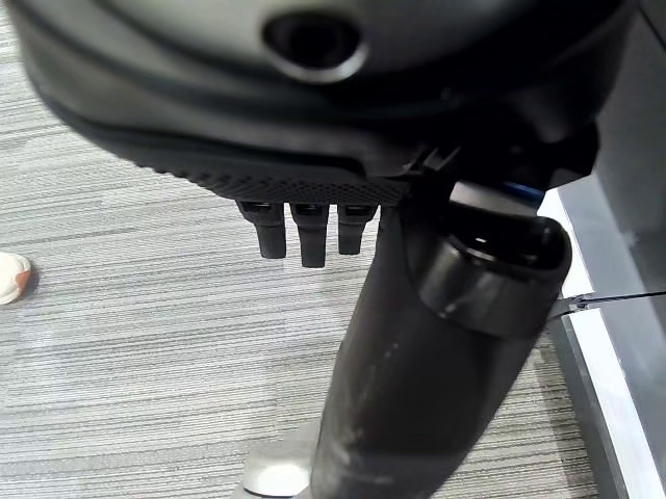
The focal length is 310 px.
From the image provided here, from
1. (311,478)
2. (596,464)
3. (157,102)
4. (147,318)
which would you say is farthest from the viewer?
(147,318)

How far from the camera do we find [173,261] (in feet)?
1.980

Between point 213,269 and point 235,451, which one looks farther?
point 213,269

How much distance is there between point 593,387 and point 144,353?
66.8cm

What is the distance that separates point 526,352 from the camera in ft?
0.219

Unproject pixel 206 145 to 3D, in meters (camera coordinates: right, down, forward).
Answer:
(-0.025, -0.021, 0.057)

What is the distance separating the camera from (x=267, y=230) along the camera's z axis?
0.153 metres

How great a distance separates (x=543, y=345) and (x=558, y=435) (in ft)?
0.437

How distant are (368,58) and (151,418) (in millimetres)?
639

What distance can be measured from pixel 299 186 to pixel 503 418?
561mm

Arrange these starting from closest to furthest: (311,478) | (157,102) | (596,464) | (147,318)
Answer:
1. (157,102)
2. (311,478)
3. (596,464)
4. (147,318)

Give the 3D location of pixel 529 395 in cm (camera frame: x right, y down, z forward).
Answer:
(29.0, 21.4, 50.5)

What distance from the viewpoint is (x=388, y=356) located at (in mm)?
72

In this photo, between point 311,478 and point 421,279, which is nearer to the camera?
point 421,279

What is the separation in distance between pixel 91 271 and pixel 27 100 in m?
0.523

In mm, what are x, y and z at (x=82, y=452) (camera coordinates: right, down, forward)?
(-424, 307, 504)

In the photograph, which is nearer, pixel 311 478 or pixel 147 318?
pixel 311 478

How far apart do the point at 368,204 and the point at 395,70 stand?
0.040 m

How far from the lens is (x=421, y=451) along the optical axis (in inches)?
3.08

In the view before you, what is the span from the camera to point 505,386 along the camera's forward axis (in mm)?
69

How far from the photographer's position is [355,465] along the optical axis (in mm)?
89

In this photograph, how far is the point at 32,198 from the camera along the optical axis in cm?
66.1

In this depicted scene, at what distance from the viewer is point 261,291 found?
0.578 meters
